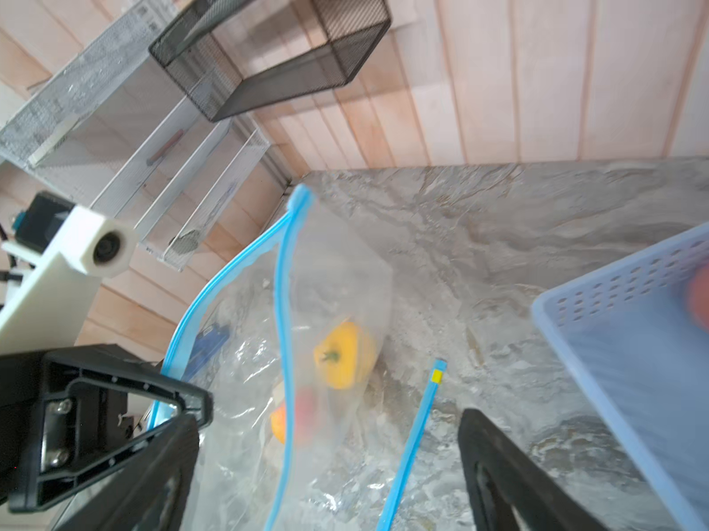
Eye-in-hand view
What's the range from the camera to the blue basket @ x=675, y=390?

~25.4cm.

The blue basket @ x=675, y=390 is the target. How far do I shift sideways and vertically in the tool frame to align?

Right 30.0cm and down 11.7cm.

